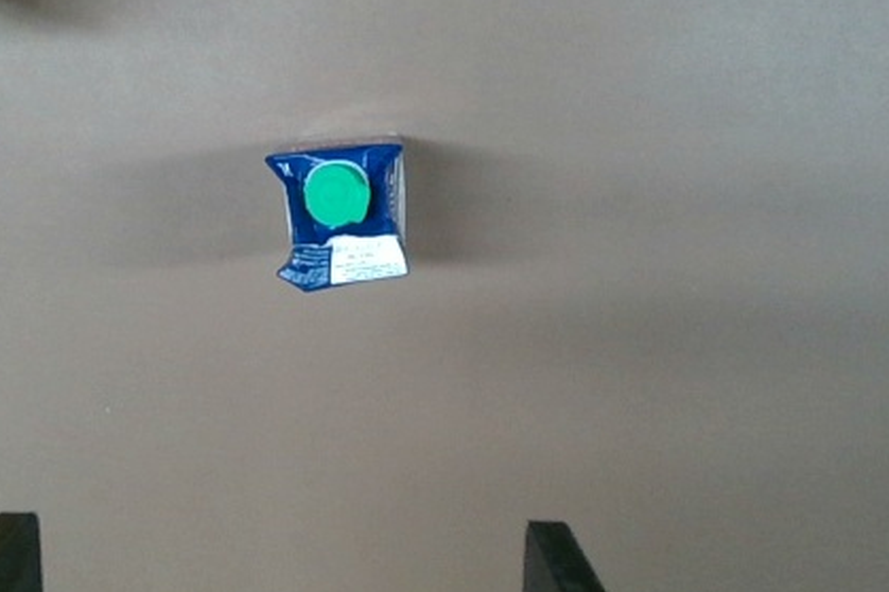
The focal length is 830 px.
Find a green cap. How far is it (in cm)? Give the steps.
Pixel: (336, 183)
Edge pixels: (304, 195), (370, 195)
Size in the image = 370 - 304 = 66 px
Physical size: about 3.4 cm
Distance from the camera = focal length * physical size / size in the image = 830 * 3.4 / 66 = 42.8 cm
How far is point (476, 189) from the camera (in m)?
0.611
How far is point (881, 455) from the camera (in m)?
0.633
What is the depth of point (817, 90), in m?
0.587
